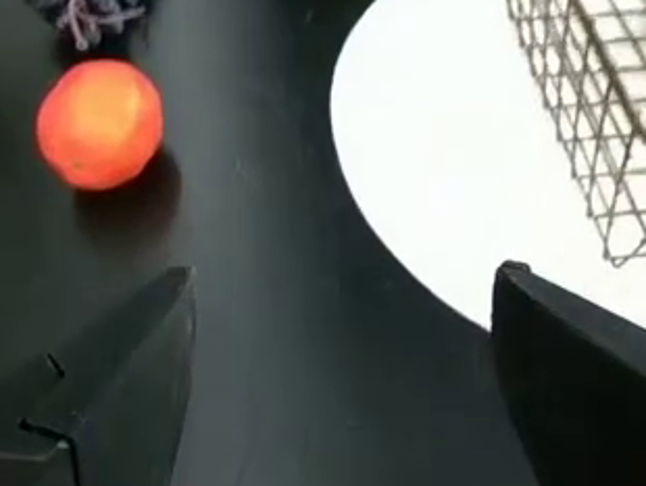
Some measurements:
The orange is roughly 7.4 cm across.
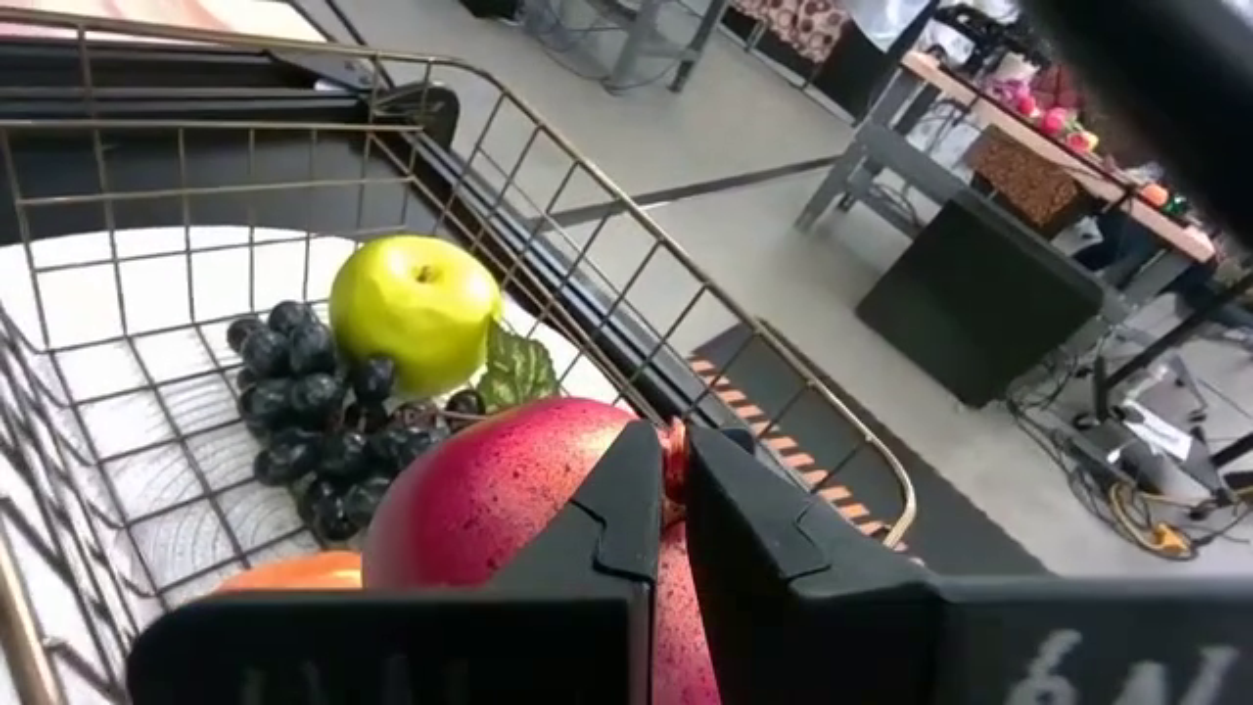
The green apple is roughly 7.0 cm across.
